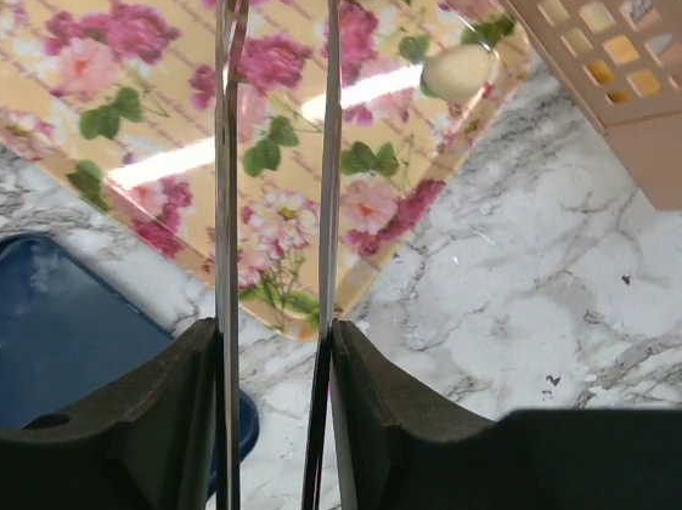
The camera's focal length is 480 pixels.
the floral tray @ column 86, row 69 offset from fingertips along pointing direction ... 15.9 cm.
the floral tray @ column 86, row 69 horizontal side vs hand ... Left.
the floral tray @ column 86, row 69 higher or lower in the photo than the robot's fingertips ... Higher.
